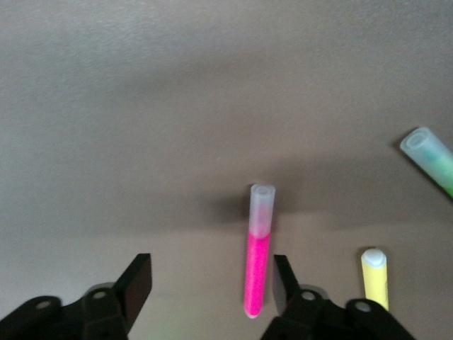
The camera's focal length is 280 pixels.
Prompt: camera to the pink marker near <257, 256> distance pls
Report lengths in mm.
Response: 206 millimetres

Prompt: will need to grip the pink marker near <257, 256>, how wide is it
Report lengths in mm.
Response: 16 millimetres

